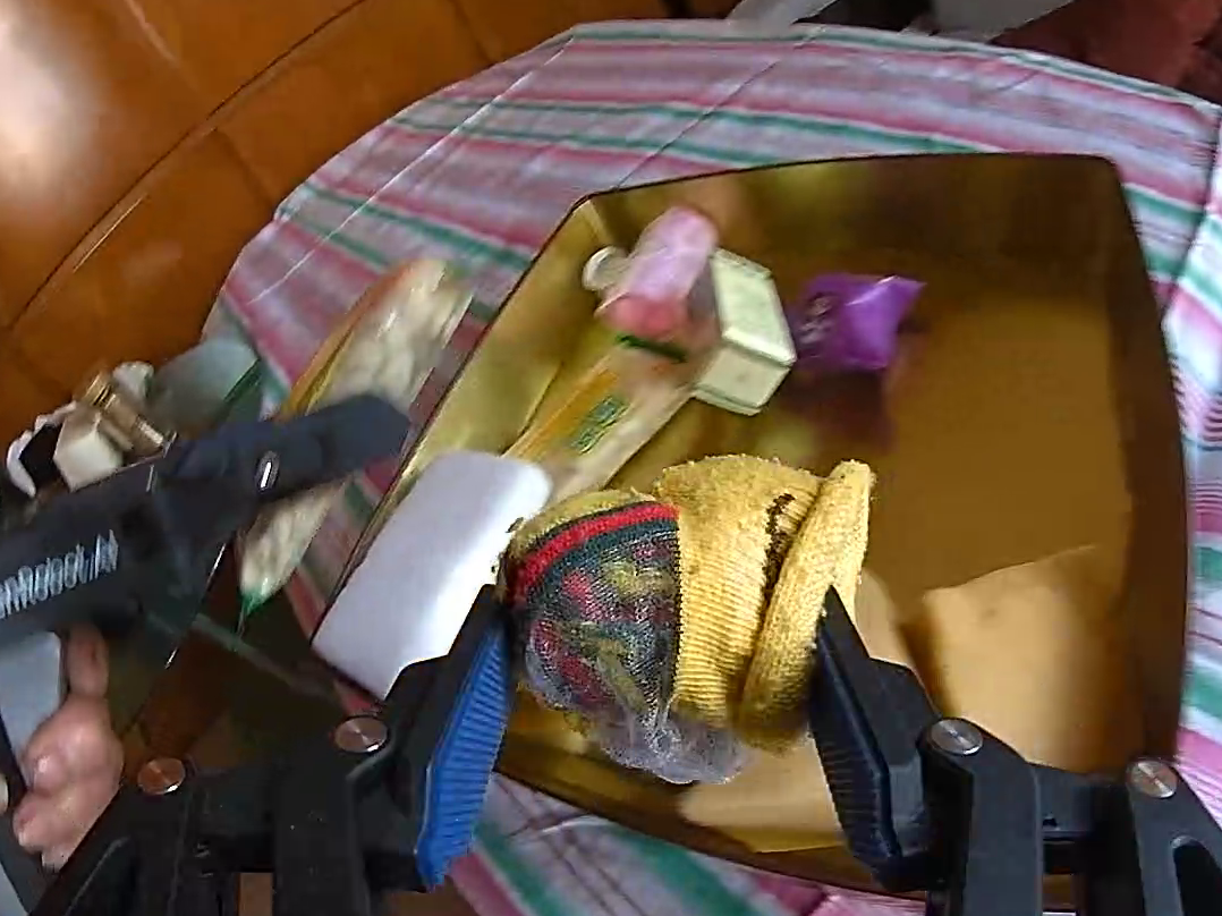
Which way should the wrist camera pan, left or right, to bring the purple packet near [854, 316] to the middle of the image?
right
If the photo were rotated a quarter turn counterclockwise, would the purple packet near [854, 316] end up nearer the bottom or top?
top
A gripper starting at the camera moves straight at a fixed speed. Which of the purple packet near [854, 316] or the rolled yellow sock near [729, 588] takes more time to reach?
the purple packet
Advising a photographer using on-camera flash on two matching objects: which risks being underexposed, the rolled yellow sock near [729, 588] or the purple packet near [854, 316]?
the purple packet
